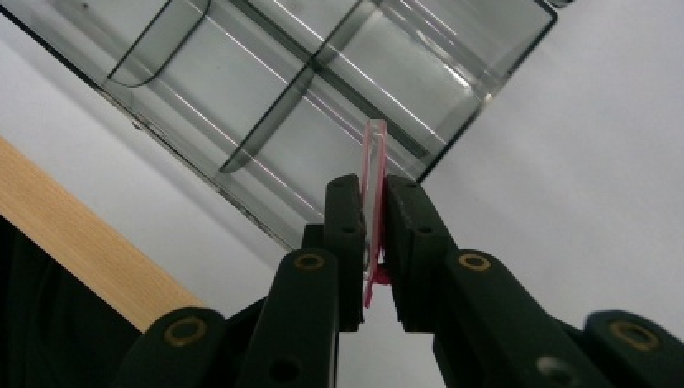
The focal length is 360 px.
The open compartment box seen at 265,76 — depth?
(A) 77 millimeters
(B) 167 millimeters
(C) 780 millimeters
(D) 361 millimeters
(B)
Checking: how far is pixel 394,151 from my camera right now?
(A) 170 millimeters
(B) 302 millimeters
(A)
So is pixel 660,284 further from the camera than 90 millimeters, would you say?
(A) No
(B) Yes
(B)
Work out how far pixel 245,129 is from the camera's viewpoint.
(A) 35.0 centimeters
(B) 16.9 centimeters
(B)
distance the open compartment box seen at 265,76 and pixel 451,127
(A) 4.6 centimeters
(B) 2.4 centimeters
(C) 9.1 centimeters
(C)
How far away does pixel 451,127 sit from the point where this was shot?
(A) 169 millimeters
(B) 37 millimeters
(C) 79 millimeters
(A)
